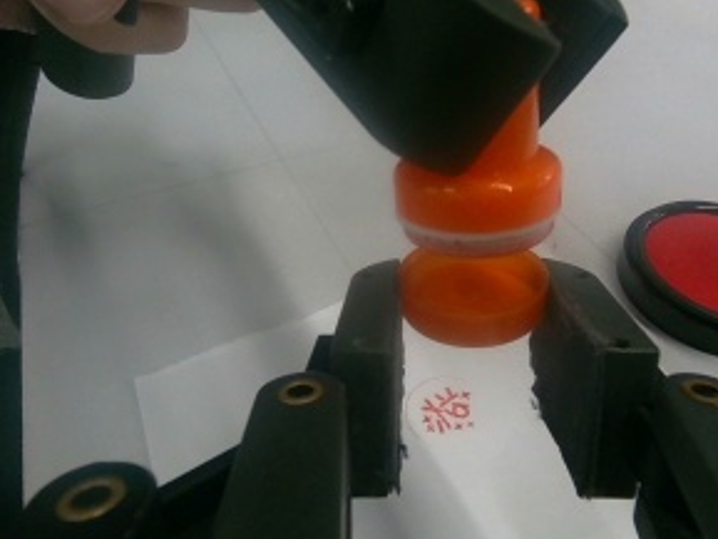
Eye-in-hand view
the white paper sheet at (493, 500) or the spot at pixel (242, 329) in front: white paper sheet at (493, 500)
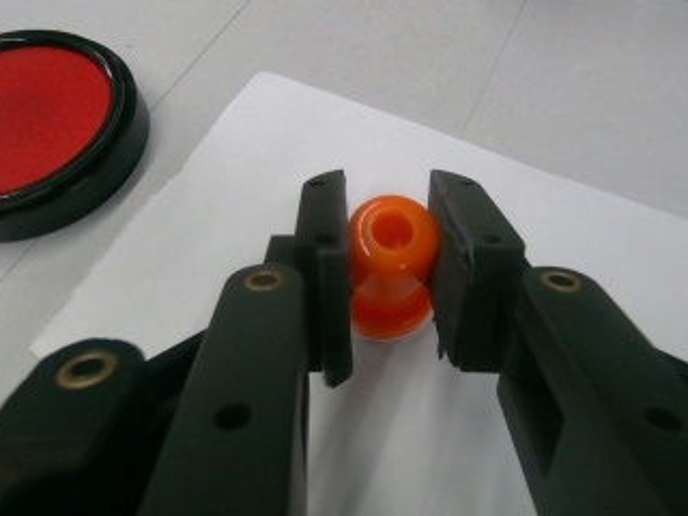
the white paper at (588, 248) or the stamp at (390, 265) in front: stamp
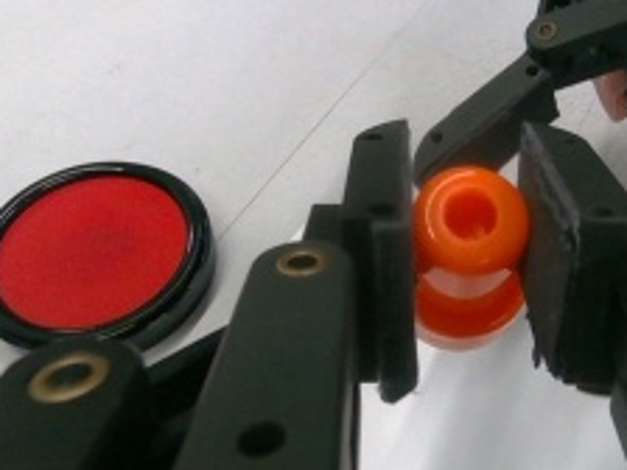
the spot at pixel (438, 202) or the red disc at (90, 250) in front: spot at pixel (438, 202)
